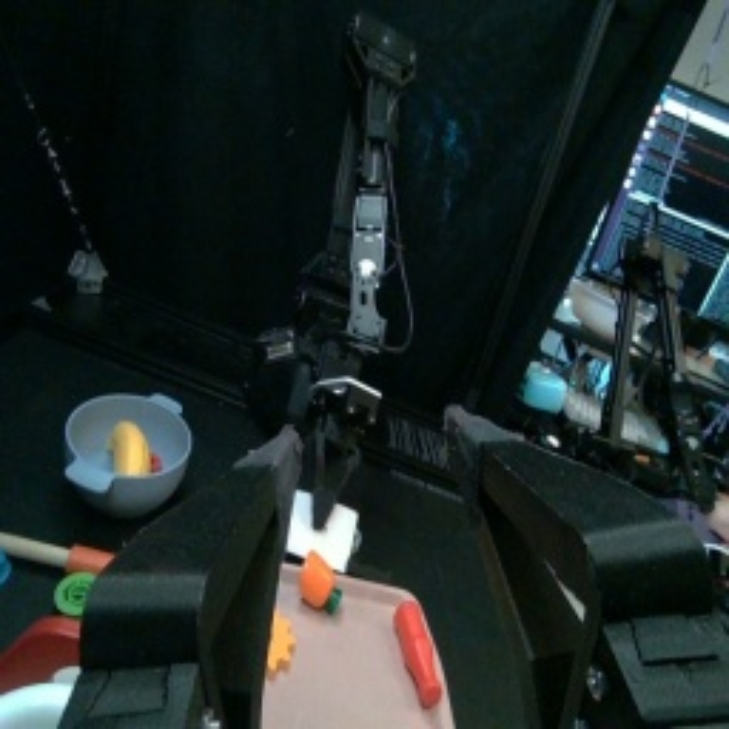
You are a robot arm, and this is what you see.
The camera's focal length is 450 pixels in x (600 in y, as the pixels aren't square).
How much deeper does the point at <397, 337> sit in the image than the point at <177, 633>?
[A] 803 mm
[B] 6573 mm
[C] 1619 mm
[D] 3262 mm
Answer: A
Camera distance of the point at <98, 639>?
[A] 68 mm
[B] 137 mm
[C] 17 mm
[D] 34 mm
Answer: A
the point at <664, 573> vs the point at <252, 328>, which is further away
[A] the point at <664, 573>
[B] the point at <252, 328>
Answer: B
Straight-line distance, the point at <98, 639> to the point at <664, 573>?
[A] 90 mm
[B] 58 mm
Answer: A
